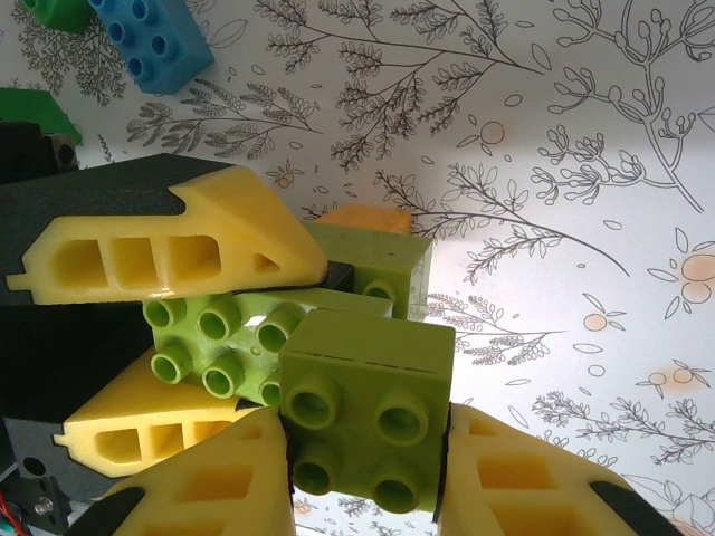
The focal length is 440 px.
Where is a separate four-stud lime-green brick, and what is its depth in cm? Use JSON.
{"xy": [369, 369], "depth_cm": 7.7}
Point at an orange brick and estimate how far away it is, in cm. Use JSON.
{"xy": [358, 218], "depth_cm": 18.5}
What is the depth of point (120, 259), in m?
0.094
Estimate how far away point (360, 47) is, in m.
0.179
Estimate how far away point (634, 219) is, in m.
0.166
